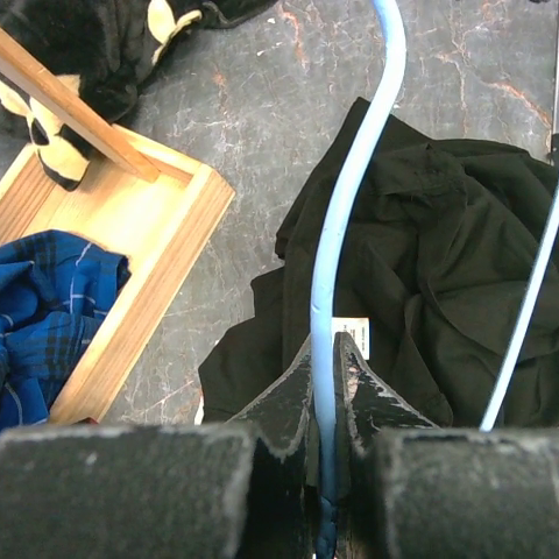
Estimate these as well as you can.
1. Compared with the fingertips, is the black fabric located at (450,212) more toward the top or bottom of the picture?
top
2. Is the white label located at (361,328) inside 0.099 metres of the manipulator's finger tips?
nope
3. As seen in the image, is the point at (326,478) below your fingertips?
yep
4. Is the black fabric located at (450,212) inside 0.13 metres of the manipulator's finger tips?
nope
